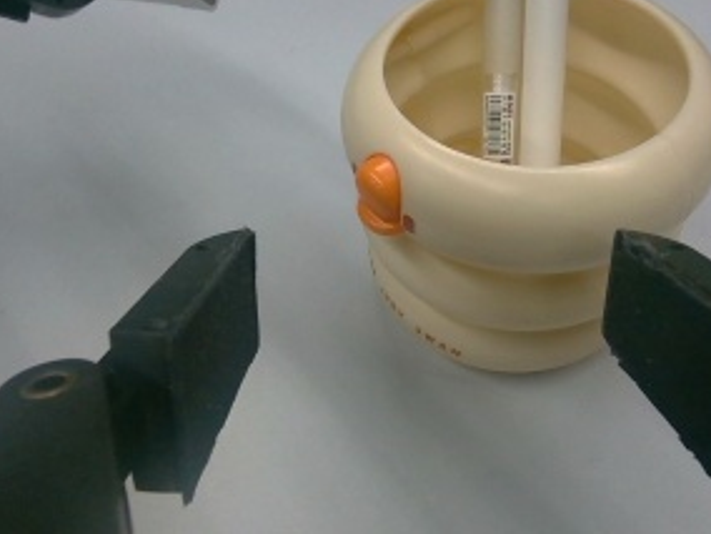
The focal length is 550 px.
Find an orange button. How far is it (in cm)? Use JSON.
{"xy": [376, 176], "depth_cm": 13.1}
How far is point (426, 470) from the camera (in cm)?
17.8
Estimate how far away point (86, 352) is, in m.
0.216
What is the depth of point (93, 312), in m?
0.227
